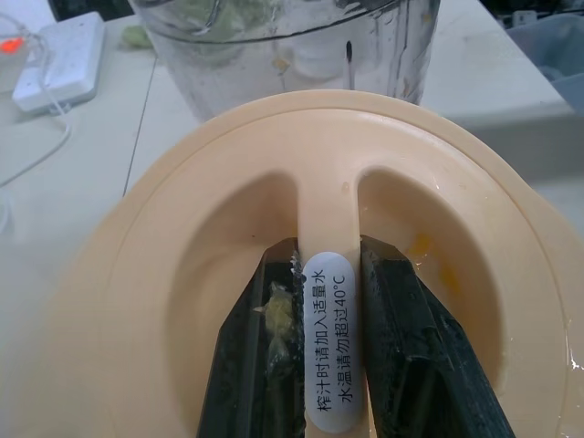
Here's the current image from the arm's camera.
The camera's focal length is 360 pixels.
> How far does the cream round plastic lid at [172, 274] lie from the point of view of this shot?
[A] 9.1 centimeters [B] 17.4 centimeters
A
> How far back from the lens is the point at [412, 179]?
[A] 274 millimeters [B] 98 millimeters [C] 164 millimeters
B
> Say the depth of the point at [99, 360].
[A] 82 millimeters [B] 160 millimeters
A
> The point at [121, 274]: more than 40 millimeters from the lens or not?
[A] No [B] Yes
B
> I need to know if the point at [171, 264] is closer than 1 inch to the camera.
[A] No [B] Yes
A
